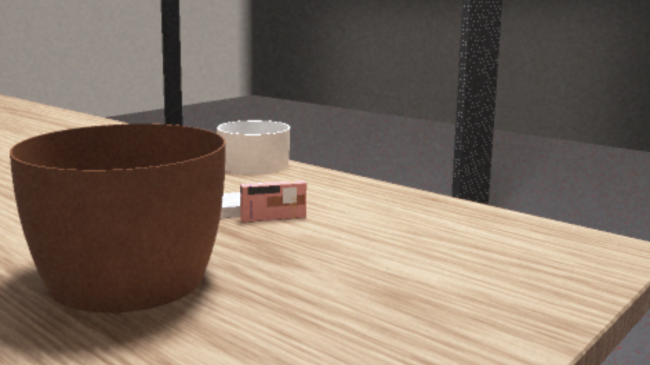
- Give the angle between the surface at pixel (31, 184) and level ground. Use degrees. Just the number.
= 88
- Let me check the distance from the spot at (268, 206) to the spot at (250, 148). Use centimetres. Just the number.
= 19.9
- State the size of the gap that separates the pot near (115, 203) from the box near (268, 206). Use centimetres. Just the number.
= 9.5
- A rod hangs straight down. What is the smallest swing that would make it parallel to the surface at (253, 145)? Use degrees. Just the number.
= 1
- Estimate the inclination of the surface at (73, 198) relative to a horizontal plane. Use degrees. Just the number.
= 87
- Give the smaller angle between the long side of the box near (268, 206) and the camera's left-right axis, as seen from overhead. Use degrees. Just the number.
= 17
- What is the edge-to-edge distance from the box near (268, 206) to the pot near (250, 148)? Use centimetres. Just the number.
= 18.3
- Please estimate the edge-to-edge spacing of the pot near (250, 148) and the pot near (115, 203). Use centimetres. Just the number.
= 27.7
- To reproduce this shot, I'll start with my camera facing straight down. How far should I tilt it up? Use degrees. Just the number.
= 74
